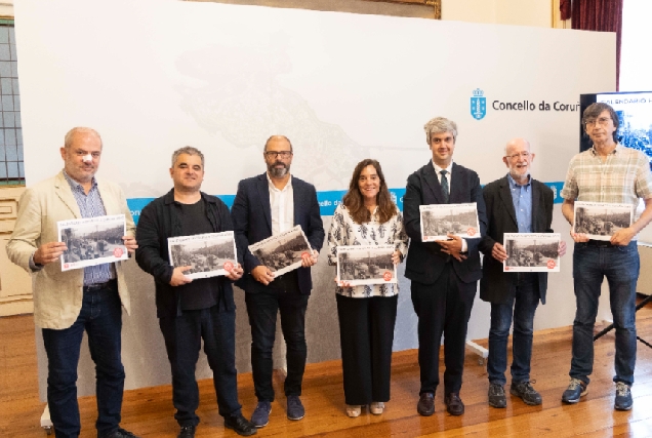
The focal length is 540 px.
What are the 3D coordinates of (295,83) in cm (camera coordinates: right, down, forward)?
(-21, -95, 383)

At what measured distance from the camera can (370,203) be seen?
121 inches

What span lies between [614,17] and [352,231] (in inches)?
168

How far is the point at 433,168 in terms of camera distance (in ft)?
10.3

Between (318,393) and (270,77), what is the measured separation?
2.17 metres

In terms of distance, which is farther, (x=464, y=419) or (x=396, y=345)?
(x=396, y=345)

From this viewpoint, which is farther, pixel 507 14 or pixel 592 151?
pixel 507 14

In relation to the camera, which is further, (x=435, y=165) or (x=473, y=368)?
(x=473, y=368)

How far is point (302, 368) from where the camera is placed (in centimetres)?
325

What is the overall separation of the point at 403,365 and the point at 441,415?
2.97ft

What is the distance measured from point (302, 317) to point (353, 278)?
0.44 meters

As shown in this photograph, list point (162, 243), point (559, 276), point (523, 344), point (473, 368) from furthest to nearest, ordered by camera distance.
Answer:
point (559, 276) → point (473, 368) → point (523, 344) → point (162, 243)

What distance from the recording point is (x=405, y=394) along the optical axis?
140 inches

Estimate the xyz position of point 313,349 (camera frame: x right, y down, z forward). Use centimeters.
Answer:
(-10, 98, 411)

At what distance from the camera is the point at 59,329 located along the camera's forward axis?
261 cm

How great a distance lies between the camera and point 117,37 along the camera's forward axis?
3.42 metres

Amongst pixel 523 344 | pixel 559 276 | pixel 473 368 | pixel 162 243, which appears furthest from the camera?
pixel 559 276

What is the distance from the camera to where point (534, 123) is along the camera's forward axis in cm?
454

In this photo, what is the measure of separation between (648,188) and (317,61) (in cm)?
227

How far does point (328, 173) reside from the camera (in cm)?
398

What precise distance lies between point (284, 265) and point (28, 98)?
186 centimetres

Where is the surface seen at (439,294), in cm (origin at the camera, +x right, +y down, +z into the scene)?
(64, 43, 307)

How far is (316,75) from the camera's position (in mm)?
3877
